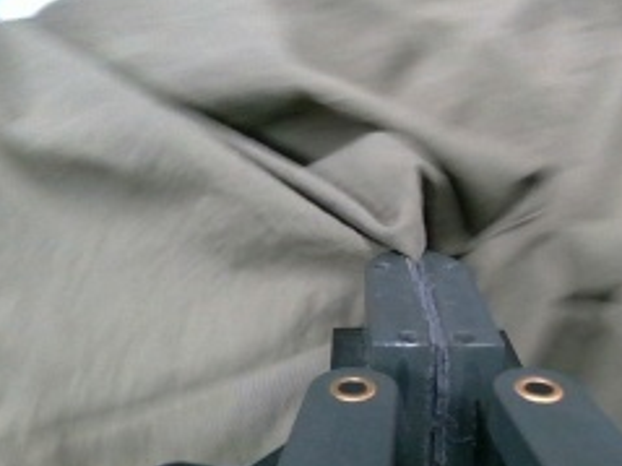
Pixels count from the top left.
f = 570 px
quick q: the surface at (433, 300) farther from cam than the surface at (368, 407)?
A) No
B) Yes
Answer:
B
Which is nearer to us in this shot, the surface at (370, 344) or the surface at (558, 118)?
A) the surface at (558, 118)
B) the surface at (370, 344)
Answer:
B
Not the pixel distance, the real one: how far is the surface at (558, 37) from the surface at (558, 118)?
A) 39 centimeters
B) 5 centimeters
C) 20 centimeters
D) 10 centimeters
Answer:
B
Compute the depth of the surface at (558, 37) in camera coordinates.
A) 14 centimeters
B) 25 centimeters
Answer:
B
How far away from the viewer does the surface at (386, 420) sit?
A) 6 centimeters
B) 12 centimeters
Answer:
A
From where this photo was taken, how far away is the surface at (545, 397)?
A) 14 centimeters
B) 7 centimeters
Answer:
B
